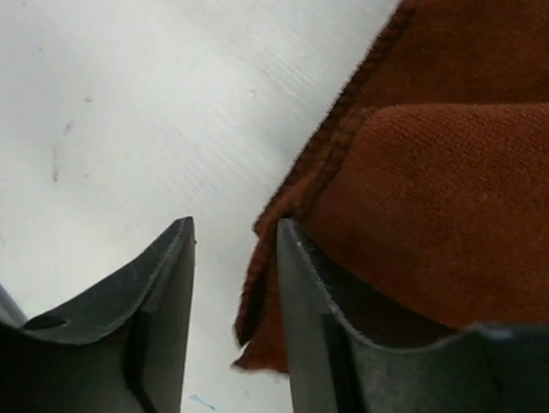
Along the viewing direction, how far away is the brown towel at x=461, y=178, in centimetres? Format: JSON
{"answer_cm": 13.6}

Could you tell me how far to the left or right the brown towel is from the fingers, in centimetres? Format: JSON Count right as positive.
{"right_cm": 6.3}

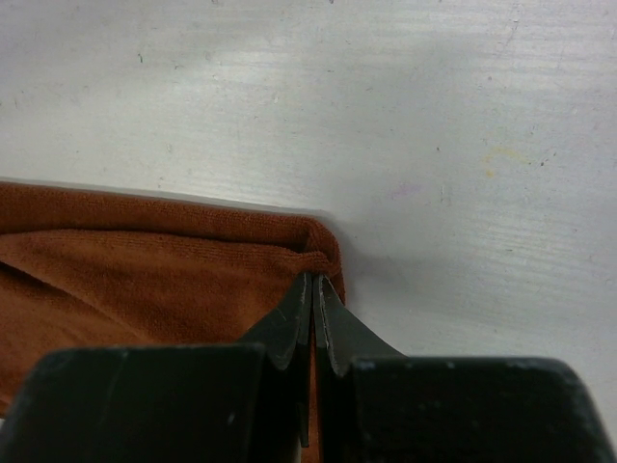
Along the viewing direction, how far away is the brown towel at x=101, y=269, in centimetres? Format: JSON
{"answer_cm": 18.1}

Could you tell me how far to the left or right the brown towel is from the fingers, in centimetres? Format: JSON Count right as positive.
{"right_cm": -10.2}

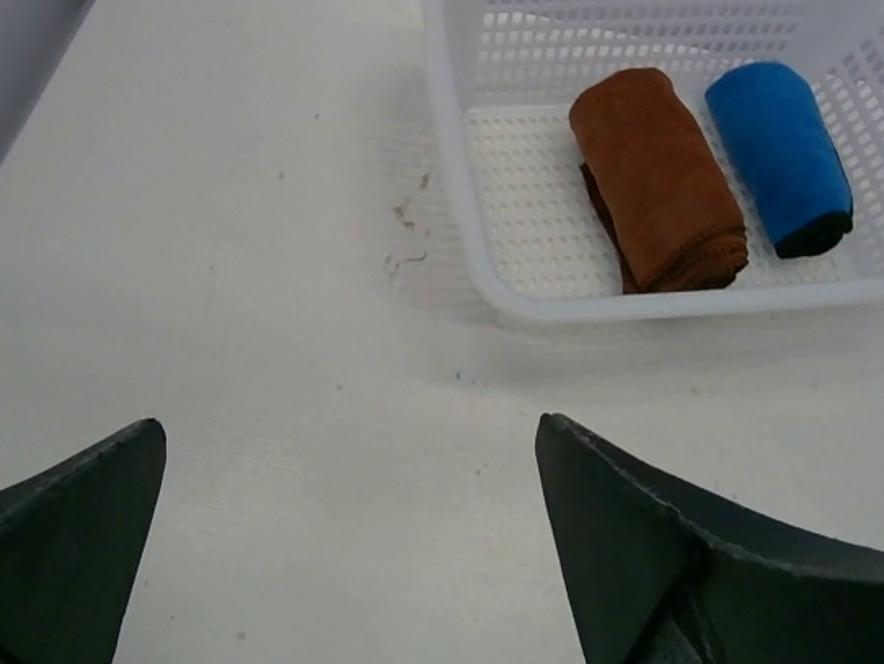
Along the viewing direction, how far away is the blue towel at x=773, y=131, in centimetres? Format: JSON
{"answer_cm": 44.7}

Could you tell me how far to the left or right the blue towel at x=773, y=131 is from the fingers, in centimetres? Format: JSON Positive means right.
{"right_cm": 28.5}

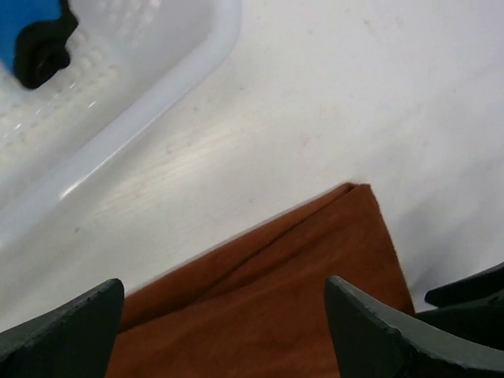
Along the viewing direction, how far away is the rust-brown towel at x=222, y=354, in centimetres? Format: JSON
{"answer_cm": 26.8}

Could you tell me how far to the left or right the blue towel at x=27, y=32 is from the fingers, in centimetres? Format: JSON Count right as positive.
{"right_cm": -10.3}

